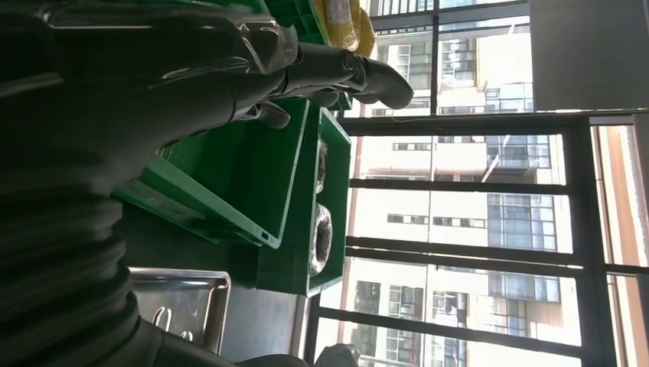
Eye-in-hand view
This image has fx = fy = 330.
Q1. Given the box at [253, 176] and the point at [485, 263], return the one farther from the camera.
A1. the point at [485, 263]

Q2. what depth is the point at [587, 92] at
Roughly is fine.
A2. 1.4 m

Q3. Which of the point at [375, 339] and the point at [275, 189] is at the greater distance from the camera?
A3. the point at [375, 339]

Q4. What's the distance between the point at [587, 92] and the point at [275, 189]? Roughly is fine.
A4. 1.5 m

Q5. What's the camera depth reading for the point at [565, 19]? Roughly is fine.
A5. 1.5 m

Q6. Tell me the distance between the camera and the point at [612, 64]. Roughly is fine.
A6. 1.4 m

Q7. How far away from the viewer does the point at [526, 198] sit? Roughly is fine.
A7. 1.5 m

